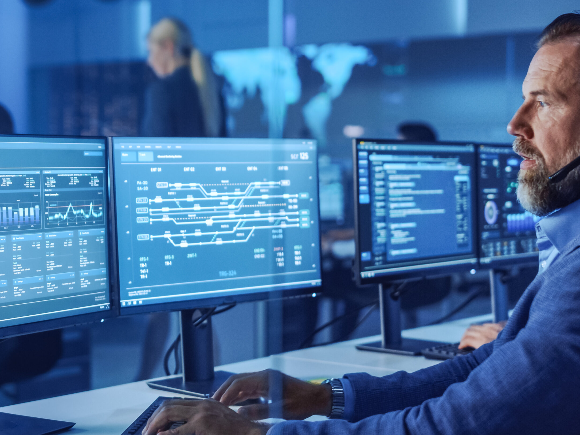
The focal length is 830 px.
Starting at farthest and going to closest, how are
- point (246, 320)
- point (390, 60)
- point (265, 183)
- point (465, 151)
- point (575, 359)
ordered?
point (390, 60)
point (246, 320)
point (465, 151)
point (265, 183)
point (575, 359)

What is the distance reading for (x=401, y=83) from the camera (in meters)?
6.18

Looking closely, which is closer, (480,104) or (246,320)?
(246,320)

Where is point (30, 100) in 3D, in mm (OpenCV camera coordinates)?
(-2003, -900, 6371)

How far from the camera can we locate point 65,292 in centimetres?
146

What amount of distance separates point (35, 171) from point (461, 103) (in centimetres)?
490

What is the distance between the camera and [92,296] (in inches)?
59.8

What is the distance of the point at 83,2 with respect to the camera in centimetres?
642

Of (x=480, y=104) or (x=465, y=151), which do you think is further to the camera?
(x=480, y=104)

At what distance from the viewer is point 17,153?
4.57 ft

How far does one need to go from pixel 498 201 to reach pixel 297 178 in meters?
0.76

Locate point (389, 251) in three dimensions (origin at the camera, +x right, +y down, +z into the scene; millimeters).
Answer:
(245, 85, 2069)

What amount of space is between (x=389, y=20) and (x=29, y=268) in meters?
4.61

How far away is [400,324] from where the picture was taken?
86.7 inches

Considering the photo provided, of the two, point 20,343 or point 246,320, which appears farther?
point 246,320

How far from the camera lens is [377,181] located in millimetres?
2028

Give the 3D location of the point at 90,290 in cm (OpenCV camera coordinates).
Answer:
(-37, 13, 151)

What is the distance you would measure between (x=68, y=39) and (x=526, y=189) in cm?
573

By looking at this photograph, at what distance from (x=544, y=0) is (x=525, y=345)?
448cm

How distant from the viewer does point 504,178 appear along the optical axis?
2.41 metres

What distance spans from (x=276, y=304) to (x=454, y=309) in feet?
7.14

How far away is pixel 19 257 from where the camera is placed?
4.57ft

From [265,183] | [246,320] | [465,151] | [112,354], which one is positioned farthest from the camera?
[112,354]
